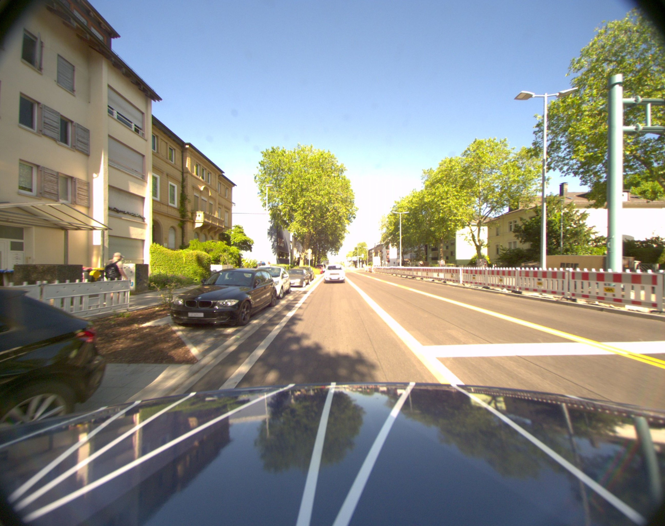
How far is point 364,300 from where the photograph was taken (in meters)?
10.9

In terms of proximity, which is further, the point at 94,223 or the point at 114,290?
the point at 94,223

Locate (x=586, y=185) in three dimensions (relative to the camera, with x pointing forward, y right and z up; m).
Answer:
(18.59, 20.11, 6.39)

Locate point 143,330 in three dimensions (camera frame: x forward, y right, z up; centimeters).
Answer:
(563, -459, -157)

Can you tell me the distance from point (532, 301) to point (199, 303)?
11334 millimetres

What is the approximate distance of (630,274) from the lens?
706 inches

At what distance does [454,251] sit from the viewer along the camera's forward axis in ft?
204

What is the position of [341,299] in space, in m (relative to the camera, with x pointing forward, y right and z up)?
(10.92, 0.33, -1.60)

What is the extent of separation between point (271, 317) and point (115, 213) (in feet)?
42.5

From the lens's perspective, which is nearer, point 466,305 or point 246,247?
point 466,305

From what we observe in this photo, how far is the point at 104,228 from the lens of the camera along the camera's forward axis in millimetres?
11139

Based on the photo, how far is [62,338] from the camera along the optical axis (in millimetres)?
2200

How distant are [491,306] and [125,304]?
1229 cm

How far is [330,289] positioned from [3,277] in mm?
13695

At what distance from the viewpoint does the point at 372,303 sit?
9893 millimetres

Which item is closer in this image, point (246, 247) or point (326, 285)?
point (326, 285)

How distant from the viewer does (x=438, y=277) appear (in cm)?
1787

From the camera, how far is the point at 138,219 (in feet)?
49.6

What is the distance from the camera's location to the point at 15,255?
9.96 m

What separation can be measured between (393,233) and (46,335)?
200 ft

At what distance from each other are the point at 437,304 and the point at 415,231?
36.3 m

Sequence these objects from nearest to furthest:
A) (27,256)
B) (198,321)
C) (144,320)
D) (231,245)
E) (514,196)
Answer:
(198,321) → (144,320) → (27,256) → (231,245) → (514,196)

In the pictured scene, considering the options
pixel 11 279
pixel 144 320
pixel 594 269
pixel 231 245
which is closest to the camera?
pixel 144 320
